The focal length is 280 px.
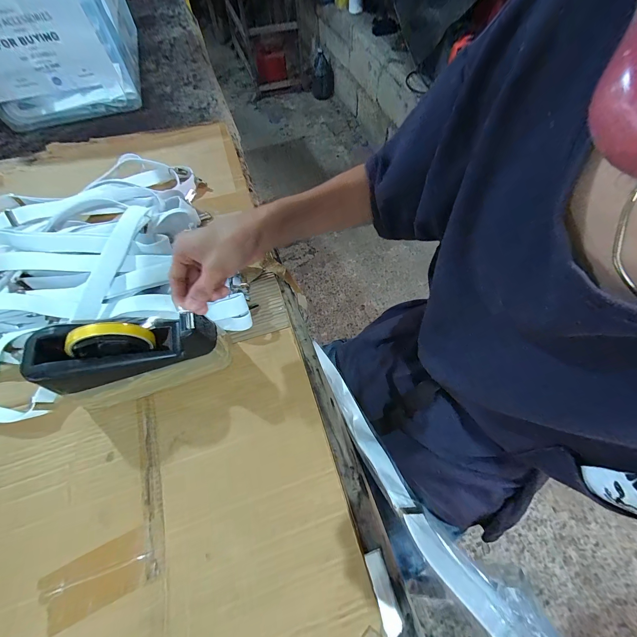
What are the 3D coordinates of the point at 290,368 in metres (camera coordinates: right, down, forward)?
(-0.041, 0.073, 0.412)

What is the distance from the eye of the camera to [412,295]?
1.377 m

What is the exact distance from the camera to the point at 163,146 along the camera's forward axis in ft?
2.121

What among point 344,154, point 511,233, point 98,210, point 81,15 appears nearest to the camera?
point 511,233

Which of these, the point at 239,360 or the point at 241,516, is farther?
the point at 239,360

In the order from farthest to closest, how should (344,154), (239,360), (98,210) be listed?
1. (344,154)
2. (98,210)
3. (239,360)

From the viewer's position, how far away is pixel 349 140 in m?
1.967

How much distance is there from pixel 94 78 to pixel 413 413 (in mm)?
968

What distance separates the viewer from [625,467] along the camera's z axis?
20.8 cm

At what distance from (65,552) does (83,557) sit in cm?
2.2

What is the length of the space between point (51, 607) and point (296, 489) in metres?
0.270

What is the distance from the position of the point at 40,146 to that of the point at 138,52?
390mm

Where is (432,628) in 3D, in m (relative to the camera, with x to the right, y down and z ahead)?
(0.344, 0.937, 0.856)

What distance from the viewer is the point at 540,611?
0.650ft

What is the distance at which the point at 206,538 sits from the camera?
12.55 inches

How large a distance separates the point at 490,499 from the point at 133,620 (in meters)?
0.431

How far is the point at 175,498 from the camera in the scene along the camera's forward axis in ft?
1.102

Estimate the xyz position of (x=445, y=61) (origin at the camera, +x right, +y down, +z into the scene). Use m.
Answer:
(0.597, -1.207, 1.334)

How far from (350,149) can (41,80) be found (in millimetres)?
1699

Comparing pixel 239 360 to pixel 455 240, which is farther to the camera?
pixel 239 360

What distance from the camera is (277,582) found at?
0.982ft

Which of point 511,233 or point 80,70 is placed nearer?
point 511,233

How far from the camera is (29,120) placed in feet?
2.243
